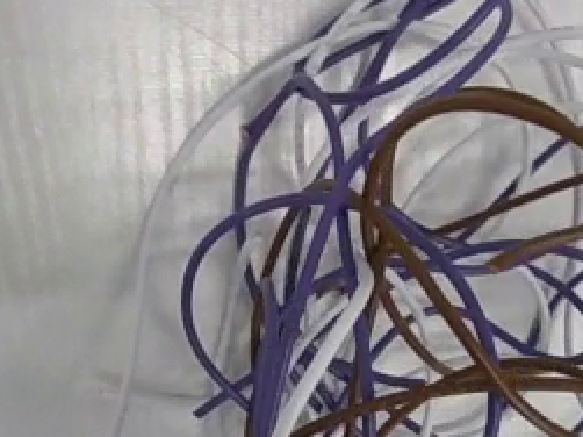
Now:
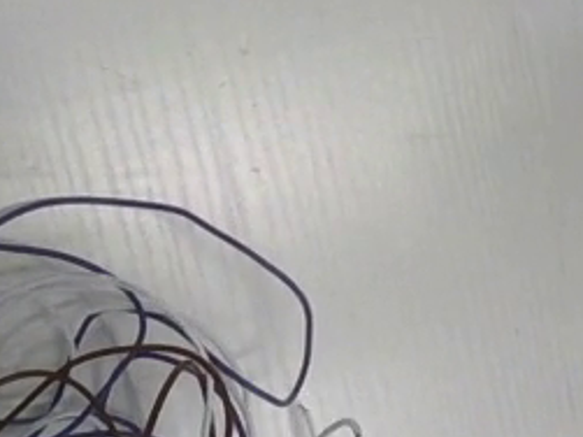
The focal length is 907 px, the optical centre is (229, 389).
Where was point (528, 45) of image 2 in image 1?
out of view
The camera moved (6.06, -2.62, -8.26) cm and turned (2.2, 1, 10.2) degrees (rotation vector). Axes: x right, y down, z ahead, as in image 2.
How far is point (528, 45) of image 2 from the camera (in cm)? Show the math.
Match in image 1: out of view, so can't triangulate
Depth by eye ≈ 28.0 cm
